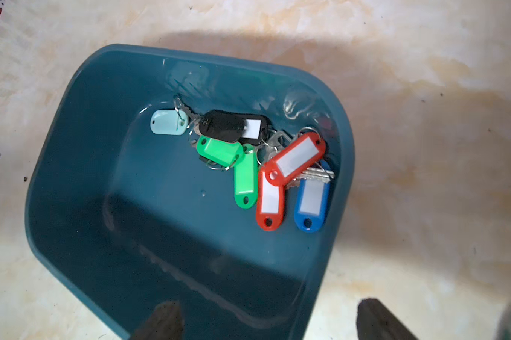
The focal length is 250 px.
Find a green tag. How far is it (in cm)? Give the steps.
Position in the image: (245, 167)
Edge pixels: (244, 144), (246, 208)
Size in pixels = sqrt((246 - 244)^2 + (208 - 144)^2) = 64 px
True size ≈ 4.8 cm
Depth = focal length * true size / size in pixels = 250 * 4.8 / 64 = 18.8 cm
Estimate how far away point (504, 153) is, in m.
0.146
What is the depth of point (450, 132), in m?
0.159
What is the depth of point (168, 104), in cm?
25.3
